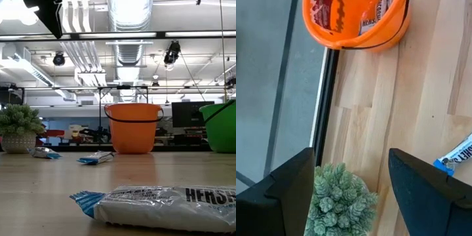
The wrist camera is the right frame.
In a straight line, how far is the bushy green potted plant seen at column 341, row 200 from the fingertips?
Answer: approximately 249 mm
